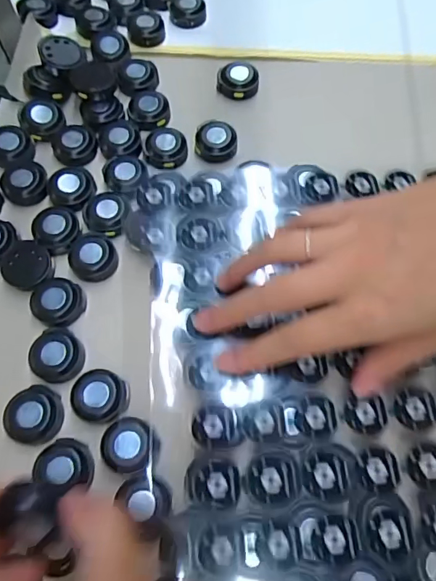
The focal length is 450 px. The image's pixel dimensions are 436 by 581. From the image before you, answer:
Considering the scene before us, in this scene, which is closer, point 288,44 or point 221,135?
point 221,135

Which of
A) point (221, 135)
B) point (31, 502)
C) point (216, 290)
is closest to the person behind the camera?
point (31, 502)

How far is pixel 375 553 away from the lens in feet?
0.709

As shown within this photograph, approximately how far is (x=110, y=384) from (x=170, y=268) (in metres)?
0.077

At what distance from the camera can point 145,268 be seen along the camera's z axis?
286mm

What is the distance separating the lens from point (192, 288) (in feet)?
0.883

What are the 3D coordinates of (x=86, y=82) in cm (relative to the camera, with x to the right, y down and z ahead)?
(-9.3, -14.8, 32.1)

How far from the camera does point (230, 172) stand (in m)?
0.300

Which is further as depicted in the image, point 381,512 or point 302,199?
point 302,199

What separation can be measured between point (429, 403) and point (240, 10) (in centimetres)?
40.9

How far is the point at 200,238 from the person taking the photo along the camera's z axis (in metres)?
0.280

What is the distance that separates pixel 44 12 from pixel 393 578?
43.2 cm

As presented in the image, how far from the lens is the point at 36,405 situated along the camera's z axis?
0.244 meters

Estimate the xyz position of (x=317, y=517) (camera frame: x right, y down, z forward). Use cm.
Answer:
(4.9, 11.3, 22.1)

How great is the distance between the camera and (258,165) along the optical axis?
30.0cm

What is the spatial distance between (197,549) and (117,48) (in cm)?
33.8

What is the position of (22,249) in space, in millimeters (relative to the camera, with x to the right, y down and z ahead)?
(-121, -26, 280)

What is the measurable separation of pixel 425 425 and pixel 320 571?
9.1 centimetres

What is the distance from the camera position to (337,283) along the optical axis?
21.0 cm

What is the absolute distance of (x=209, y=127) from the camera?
1.028 feet

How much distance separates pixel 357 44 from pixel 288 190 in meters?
0.328

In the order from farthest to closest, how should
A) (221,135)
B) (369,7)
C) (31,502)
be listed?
(369,7)
(221,135)
(31,502)

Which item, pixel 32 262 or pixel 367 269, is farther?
pixel 32 262
